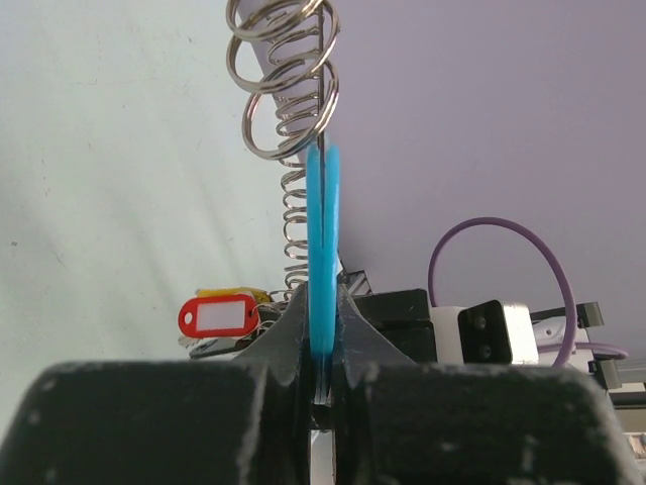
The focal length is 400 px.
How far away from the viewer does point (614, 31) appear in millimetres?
579

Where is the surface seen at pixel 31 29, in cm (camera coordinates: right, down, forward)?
(-29.9, -21.9, 39.8)

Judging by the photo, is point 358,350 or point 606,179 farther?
point 606,179

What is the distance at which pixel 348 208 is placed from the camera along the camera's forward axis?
855 millimetres

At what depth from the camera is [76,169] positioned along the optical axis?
0.399m

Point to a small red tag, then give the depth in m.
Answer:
(218,315), 0.224 m

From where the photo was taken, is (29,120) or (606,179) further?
(606,179)

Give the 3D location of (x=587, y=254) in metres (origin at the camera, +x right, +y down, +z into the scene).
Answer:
(0.465, 0.015, 0.694)

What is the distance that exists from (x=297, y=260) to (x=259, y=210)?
0.371 ft

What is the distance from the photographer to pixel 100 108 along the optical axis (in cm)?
43.9

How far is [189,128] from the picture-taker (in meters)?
0.549

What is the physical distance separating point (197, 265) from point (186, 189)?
0.334 feet

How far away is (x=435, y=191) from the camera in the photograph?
0.769 m

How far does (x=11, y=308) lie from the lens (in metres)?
0.322

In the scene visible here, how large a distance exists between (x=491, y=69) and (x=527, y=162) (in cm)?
17.0

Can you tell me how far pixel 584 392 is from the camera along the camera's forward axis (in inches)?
1.33

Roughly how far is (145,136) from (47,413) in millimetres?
514

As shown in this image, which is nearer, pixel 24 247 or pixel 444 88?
pixel 24 247
